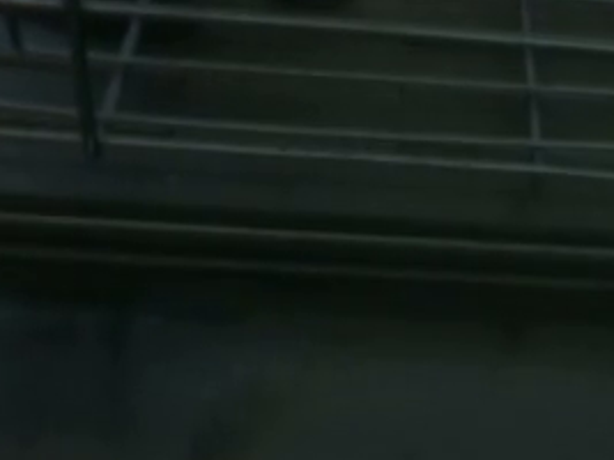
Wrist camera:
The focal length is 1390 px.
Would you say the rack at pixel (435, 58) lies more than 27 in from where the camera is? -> no
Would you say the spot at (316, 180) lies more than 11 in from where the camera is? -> yes
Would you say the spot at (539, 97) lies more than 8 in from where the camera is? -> yes
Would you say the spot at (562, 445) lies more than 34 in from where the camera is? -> no
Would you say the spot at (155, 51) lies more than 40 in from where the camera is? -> no
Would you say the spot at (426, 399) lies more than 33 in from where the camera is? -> no
